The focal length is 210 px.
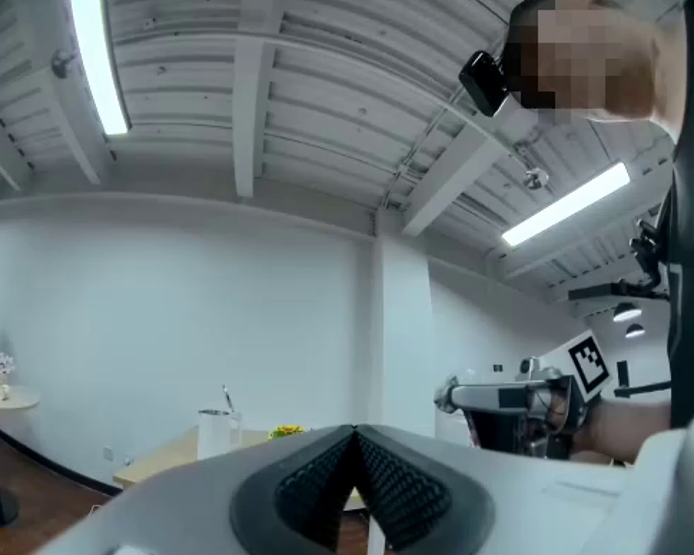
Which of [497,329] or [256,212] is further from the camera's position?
[497,329]

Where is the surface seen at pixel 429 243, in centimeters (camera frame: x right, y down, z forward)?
(89.9, -38.0, 229.2)

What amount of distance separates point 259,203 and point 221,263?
606 millimetres

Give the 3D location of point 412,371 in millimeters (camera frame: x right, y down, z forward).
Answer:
(502, 696, 1485)

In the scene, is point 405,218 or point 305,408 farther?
point 405,218

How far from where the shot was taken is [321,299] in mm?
1726

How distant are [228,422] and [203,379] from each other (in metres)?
0.73

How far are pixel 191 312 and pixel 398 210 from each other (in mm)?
2042

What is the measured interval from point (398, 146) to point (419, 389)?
1879 mm

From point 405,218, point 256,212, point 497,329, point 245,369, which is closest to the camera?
point 245,369

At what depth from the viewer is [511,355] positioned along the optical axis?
88.74 inches

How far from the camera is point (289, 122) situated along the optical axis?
4.690 feet

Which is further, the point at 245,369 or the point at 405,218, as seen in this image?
the point at 405,218

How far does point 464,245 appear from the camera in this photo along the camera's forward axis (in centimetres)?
254.1

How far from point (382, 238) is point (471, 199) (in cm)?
99.4

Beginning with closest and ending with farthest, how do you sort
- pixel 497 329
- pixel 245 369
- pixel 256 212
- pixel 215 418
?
pixel 215 418 < pixel 245 369 < pixel 256 212 < pixel 497 329

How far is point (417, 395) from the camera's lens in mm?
1412

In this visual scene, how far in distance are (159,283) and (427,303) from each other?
2156 millimetres

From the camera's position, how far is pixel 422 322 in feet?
5.55

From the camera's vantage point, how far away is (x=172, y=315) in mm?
1283

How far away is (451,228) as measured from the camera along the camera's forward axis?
7.638 ft

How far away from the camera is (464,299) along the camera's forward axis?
2268mm

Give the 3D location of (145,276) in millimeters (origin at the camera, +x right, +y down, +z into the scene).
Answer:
(-1535, -62, 1298)
